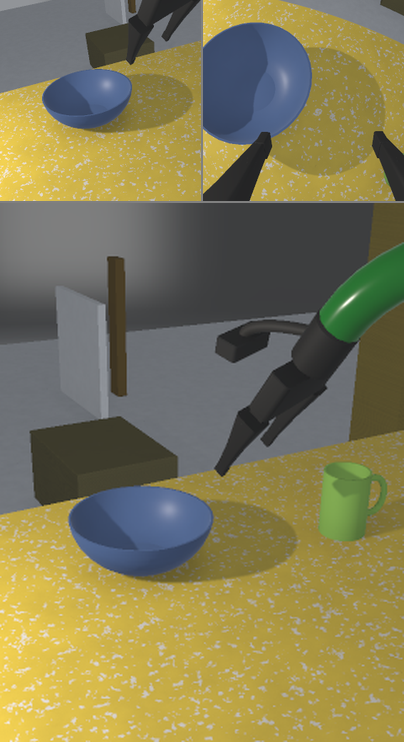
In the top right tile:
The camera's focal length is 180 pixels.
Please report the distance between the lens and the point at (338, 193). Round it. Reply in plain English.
Relative to the camera, the point at (338, 193) sits at a depth of 0.27m.
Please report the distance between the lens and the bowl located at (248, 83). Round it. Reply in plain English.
Relative to the camera, the bowl located at (248, 83) sits at a depth of 0.31m.
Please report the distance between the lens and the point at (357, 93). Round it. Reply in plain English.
Relative to the camera, the point at (357, 93) sits at a depth of 0.32m.
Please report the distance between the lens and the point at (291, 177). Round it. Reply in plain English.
Relative to the camera, the point at (291, 177) sits at a depth of 0.27m.
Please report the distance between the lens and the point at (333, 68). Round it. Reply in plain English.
Relative to the camera, the point at (333, 68) sits at a depth of 0.33m.
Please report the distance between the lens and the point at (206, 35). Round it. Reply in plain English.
Relative to the camera, the point at (206, 35) sits at a depth of 0.34m.
